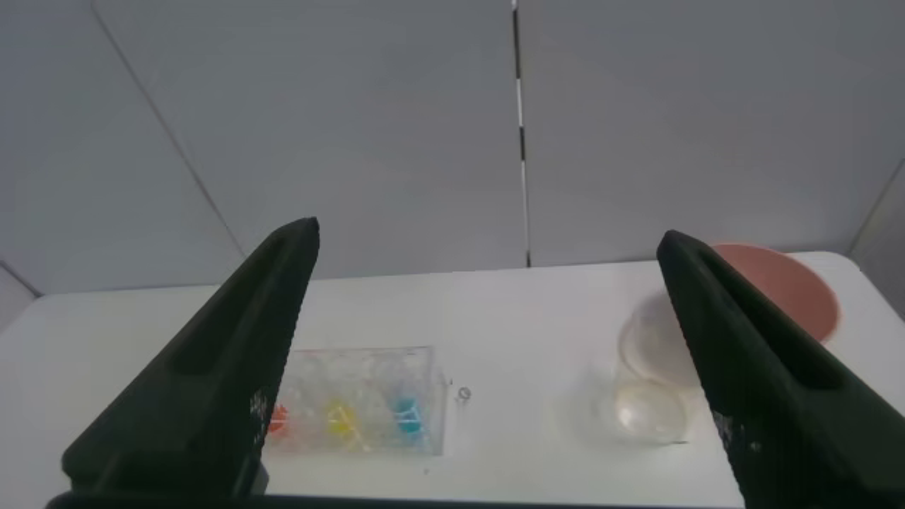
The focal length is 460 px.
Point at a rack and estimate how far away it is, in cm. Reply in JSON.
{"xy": [354, 371], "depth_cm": 47.5}
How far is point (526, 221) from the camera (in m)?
0.570
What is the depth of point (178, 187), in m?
0.567
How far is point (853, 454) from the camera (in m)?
0.064
